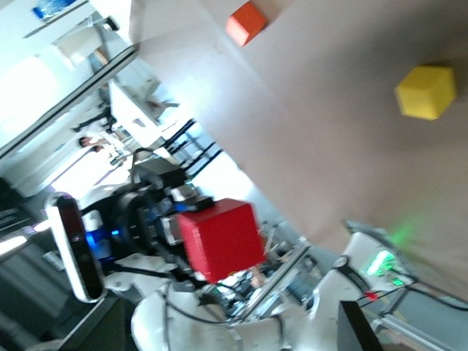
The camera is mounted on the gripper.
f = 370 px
Question: How far left or right should I steer the arm to line up with the red block at 223,245 in inches? Reply in plain English.
Answer: Compared with the fingertips, the red block at 223,245 sits off to the side by 0.7 inches to the left.

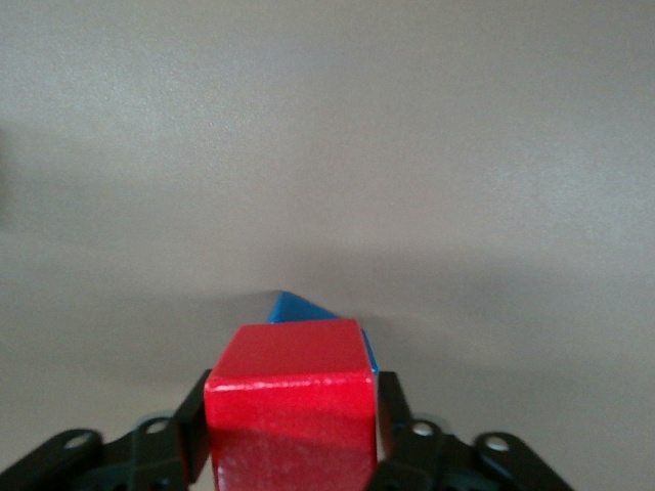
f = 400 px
Question: How far left or right should I steer the arm to line up with the blue block at 292,307 in inches? Reply in plain English.
Answer: Compared with the fingertips, the blue block at 292,307 sits off to the side by 0.3 inches to the left.

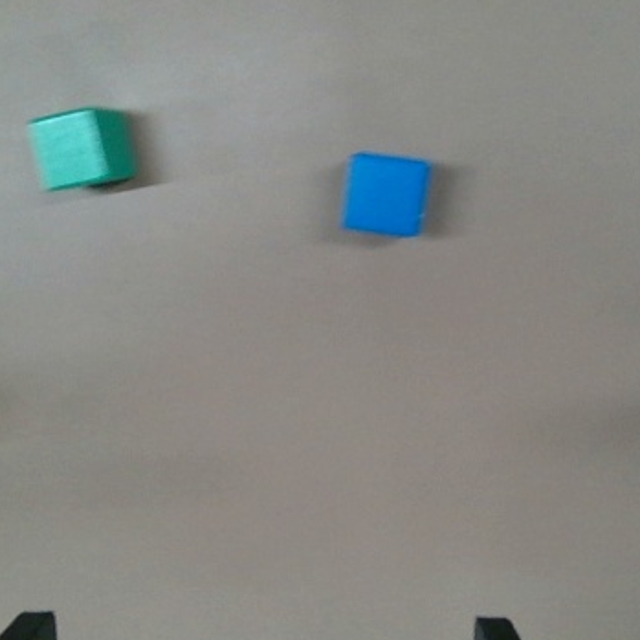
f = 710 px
Question: How far left or right should I steer the arm to line up with the blue block at 386,191 in inches? Reply in plain English.
Answer: Compared with the fingertips, the blue block at 386,191 sits off to the side by 2.2 inches to the right.

